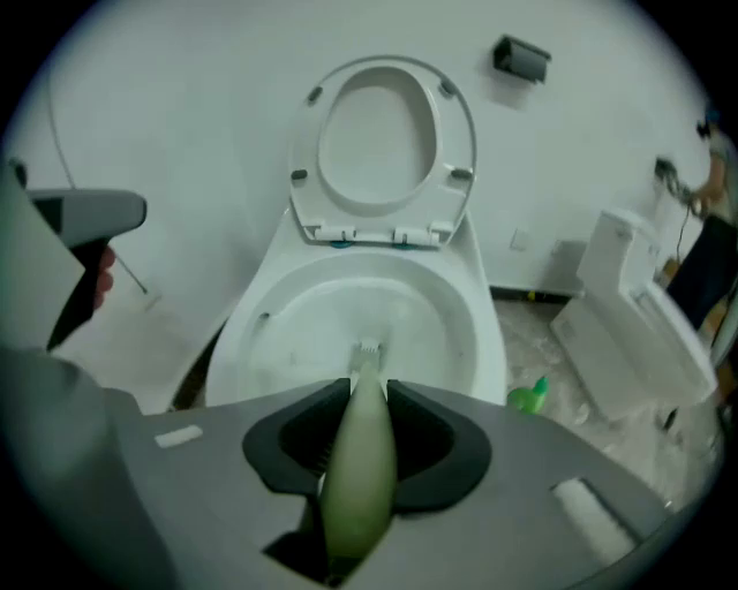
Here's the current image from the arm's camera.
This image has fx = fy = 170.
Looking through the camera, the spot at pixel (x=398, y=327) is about 34 centimetres away.
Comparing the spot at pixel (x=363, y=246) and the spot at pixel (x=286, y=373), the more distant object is the spot at pixel (x=363, y=246).
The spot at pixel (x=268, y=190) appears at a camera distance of 63 centimetres.
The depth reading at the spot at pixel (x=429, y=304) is 31 centimetres.
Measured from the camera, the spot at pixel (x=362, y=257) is 35 centimetres away.
